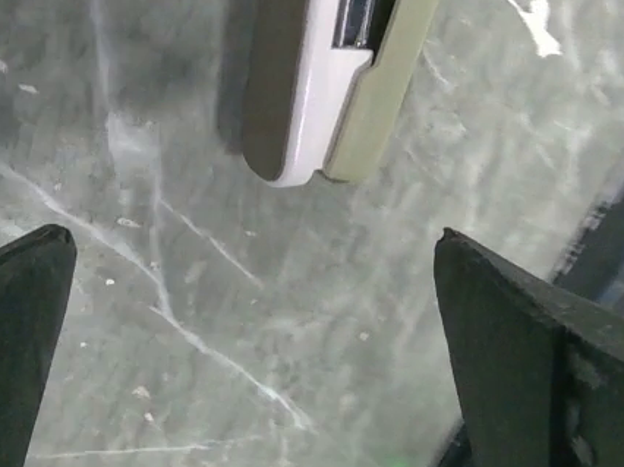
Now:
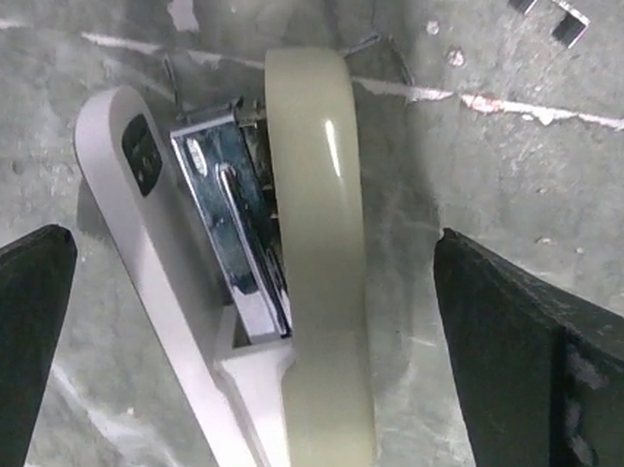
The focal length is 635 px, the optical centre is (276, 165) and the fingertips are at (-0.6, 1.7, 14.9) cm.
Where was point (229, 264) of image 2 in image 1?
out of view
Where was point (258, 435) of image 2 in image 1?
[320, 127]
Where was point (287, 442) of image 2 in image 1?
[333, 134]
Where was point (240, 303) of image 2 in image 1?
[348, 10]
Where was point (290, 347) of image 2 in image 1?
[370, 58]
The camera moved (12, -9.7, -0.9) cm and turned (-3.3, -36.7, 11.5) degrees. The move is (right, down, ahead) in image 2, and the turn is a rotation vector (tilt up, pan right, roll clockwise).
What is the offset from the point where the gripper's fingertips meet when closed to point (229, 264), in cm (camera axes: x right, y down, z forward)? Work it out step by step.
Match in image 1: out of view, so can't triangulate
Estimated depth ~ 13.6 cm
Right of the camera = (x - centre x) * depth / focal length = (229 - 276) * 13.6 / 635 = -1.0 cm
Down from the camera = (y - centre y) * depth / focal length = (264 - 165) * 13.6 / 635 = 2.1 cm
From the fingertips = (right, down, depth) - fingertips = (-1.0, 2.1, 13.6) - (-0.6, 1.7, 14.9) = (-0.4, 0.4, -1.3) cm
If I closed now, would that point be between the fingertips? yes
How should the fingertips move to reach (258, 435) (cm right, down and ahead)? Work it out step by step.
Match in image 1: (320, 127)
Lens distortion: small
With the camera's turn undone = (320, 127) rotated by (3.3, 36.7, -11.5) degrees = (802, 10)
Shift in x = 802 - 258 = 544 px
Pixels from centre = 802 - 276 = 526 px
Depth = (focal length * move right - pixels from centre * move ahead) / shift = (635 * 12 - 526 * (-0.9)) / 544 = (7620 - (-473.4)) / 544 = 8093.4 / 544 = 14.9 cm
Right of the camera = (x - centre x) * depth / focal length = (258 - 276) * 14.9 / 635 = -0.4 cm
Down from the camera = (y - centre y) * depth / focal length = (435 - 165) * 14.9 / 635 = 6.3 cm
From the fingertips = (right, down, depth) - fingertips = (-0.4, 6.3, 14.9) - (-0.6, 1.7, 14.9) = (0.2, 4.6, 0.0) cm
If I closed now, would that point be between the fingertips? no
